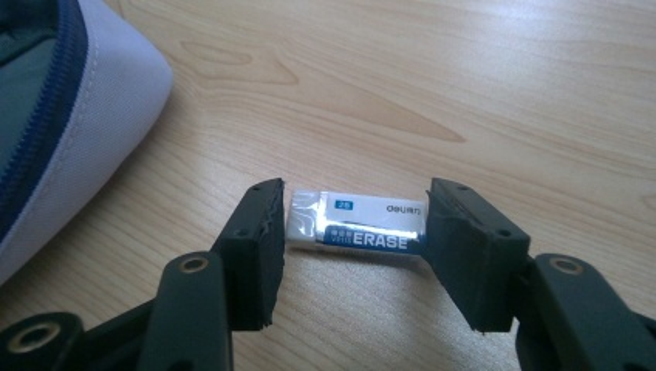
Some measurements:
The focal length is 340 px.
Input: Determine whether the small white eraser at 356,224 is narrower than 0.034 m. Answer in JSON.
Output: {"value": true}
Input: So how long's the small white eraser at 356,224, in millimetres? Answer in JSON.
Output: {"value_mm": 37}
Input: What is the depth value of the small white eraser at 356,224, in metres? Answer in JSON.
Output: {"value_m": 0.091}
